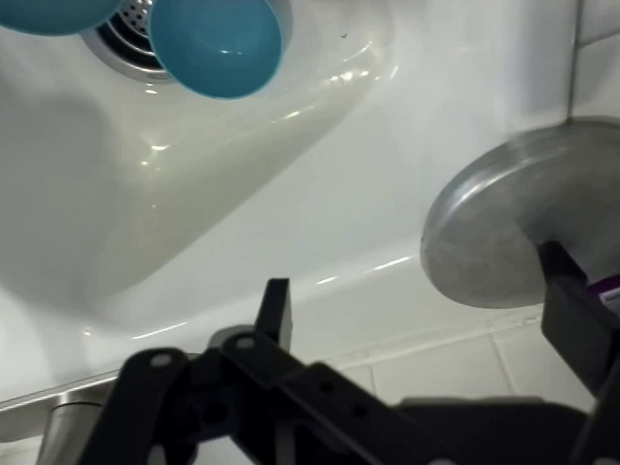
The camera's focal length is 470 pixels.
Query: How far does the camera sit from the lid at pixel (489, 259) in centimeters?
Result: 29.5
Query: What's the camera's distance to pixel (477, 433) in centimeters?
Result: 8.6
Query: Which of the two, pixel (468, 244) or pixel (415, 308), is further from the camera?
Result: pixel (415, 308)
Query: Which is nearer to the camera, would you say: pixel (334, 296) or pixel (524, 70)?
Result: pixel (524, 70)
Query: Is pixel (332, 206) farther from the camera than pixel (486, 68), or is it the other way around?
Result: pixel (332, 206)
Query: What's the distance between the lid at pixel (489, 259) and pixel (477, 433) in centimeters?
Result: 22.7
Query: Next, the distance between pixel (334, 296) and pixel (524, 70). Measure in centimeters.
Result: 19.6
